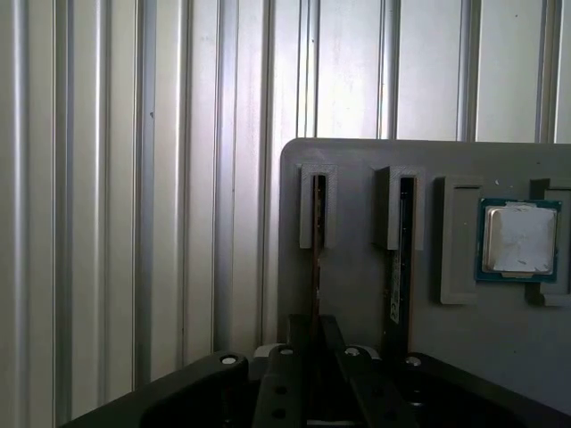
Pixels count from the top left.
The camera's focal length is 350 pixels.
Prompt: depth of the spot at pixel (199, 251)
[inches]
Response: 6.8 inches

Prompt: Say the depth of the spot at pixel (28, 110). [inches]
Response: 6.7 inches

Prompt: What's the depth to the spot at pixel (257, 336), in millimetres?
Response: 173 millimetres

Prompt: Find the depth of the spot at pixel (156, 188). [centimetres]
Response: 17.1 centimetres

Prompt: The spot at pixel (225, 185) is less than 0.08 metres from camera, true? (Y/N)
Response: N

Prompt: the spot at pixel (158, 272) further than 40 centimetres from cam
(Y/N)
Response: N

